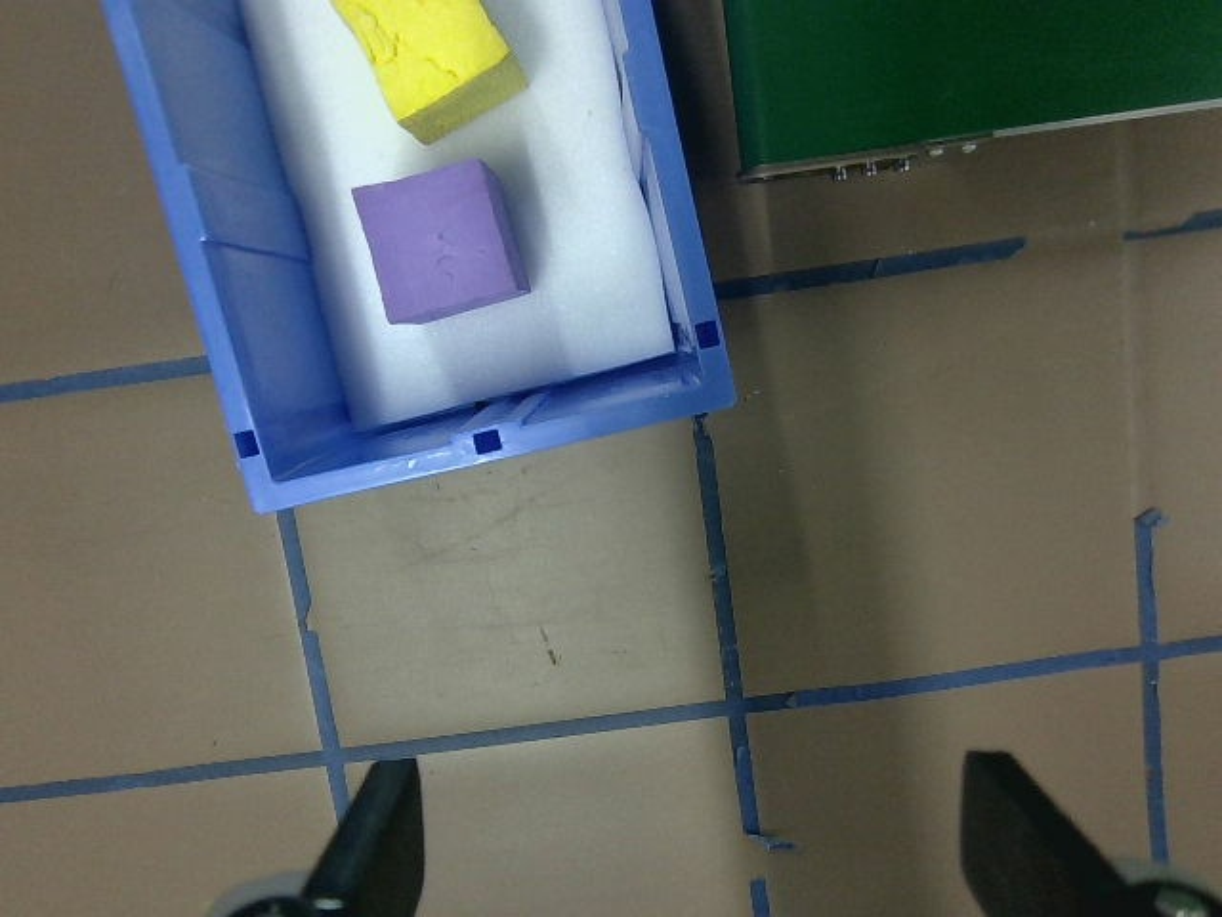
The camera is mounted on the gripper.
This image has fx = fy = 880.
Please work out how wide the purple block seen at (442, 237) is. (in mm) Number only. 60
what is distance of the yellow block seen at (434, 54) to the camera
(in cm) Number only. 37
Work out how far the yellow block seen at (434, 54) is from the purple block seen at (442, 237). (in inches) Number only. 3
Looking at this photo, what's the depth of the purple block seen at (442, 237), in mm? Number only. 381
